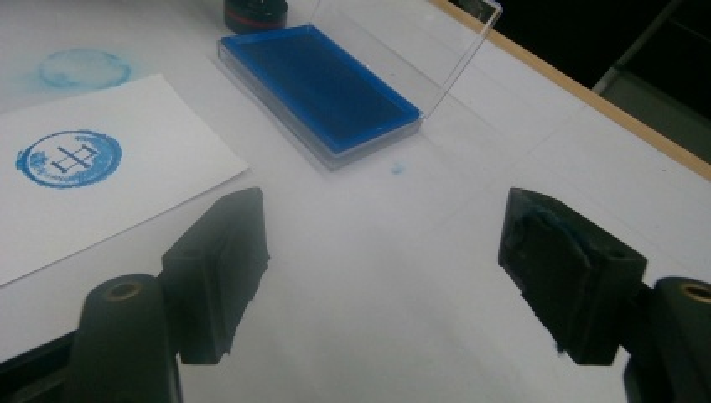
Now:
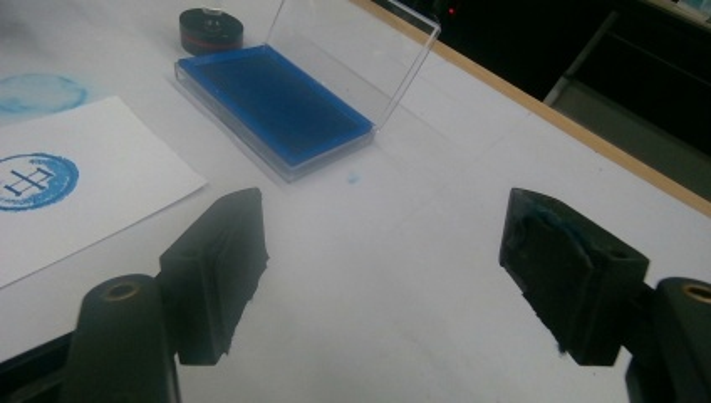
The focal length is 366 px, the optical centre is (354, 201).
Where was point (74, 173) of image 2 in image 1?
[118, 152]
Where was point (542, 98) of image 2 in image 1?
[591, 88]
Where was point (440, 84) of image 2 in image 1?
[489, 71]
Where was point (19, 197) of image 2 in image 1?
[65, 174]
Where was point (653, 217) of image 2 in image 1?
out of view
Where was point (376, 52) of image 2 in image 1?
[428, 35]
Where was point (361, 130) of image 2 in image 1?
[408, 117]
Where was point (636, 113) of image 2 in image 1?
[694, 108]
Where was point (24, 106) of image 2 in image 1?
[71, 82]
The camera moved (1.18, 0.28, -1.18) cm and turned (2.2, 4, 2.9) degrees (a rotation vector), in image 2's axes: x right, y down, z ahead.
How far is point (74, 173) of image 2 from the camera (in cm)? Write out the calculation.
Same point in image 1: (118, 152)
Lens distortion: small
With the camera's turn undone = (118, 152) rotated by (-2.2, -4, -2.9) degrees = (79, 177)
Parallax in x = 79 - 74 = 5 px, too small to triangulate
Depth ≈ 19.8 cm
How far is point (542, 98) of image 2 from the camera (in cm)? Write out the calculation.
Same point in image 1: (591, 88)
Lens distortion: small
With the camera's turn undone = (591, 88) rotated by (-2.2, -4, -2.9) degrees = (549, 97)
Parallax in x = 549 - 542 = 7 px, too small to triangulate
Depth ≈ 158.0 cm
